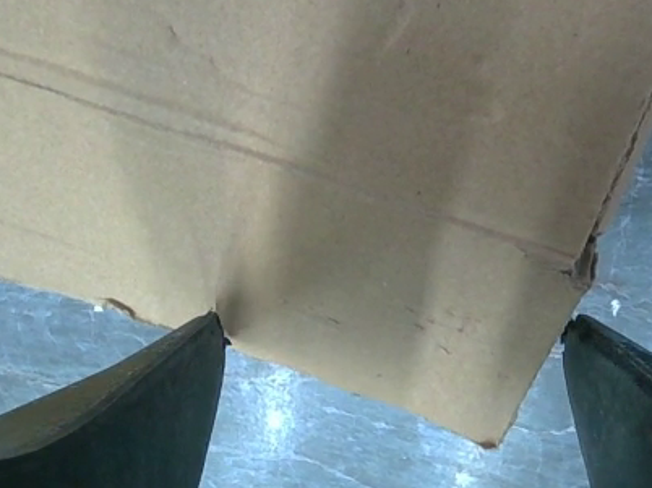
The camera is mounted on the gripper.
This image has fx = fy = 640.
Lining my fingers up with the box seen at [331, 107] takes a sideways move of 10 mm left.
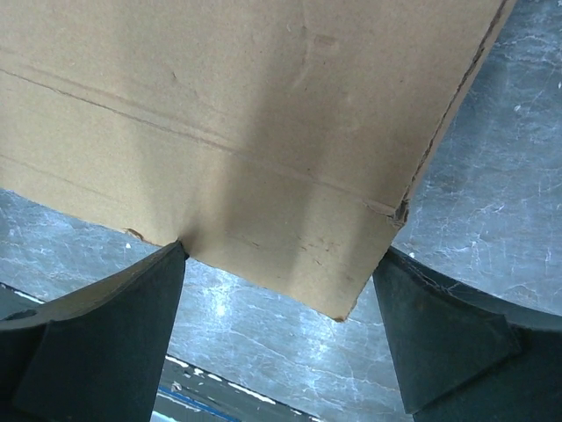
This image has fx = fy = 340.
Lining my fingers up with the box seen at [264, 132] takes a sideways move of 3 mm left.
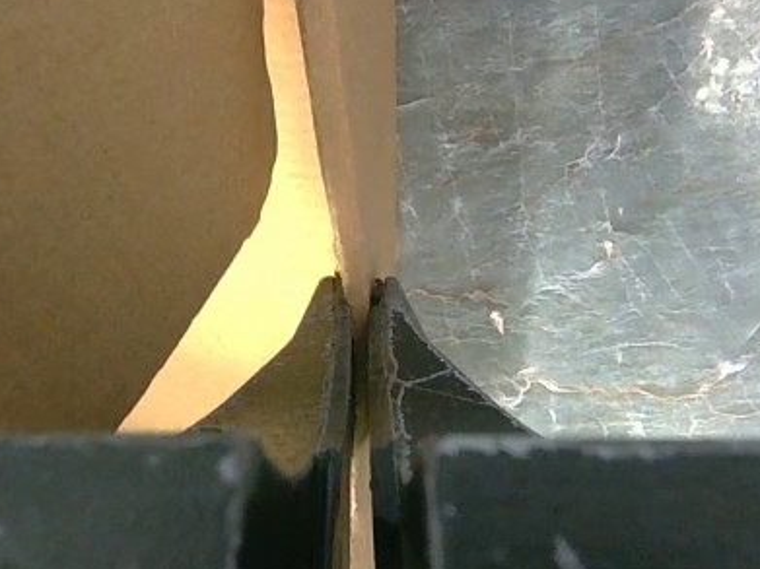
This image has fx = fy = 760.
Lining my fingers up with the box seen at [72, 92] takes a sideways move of 35 mm left.
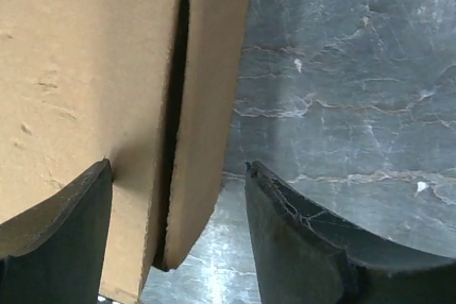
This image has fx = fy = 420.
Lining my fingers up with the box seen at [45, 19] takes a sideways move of 45 mm left.
